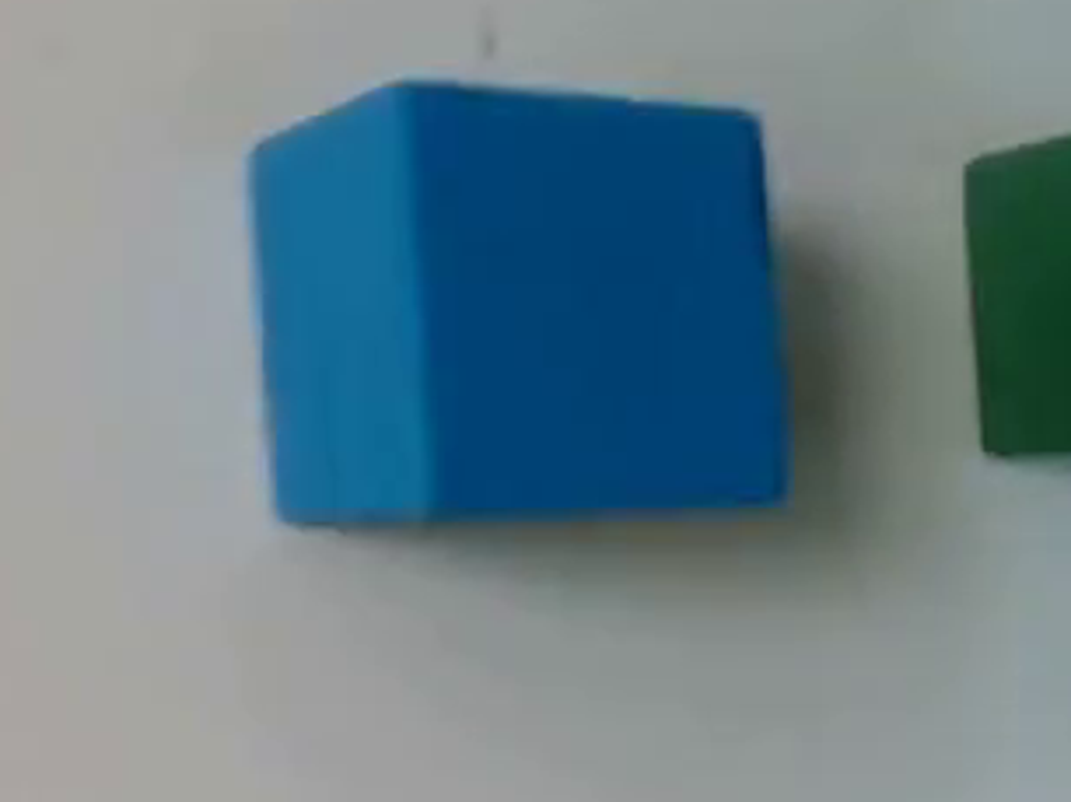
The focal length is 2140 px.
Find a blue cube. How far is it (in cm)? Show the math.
Position in the image: (519, 306)
Opposite edges: (260, 309), (771, 289)
Size in pixels = √((771 − 260)² + (309 − 289)²) = 511 px
Actual size ≈ 6.8 cm
Distance = focal length × actual size ÷ size in pixels = 2140 × 6.8 ÷ 511 = 28.5 cm
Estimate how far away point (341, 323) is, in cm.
26.9
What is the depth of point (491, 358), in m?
0.259
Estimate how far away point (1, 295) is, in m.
0.273
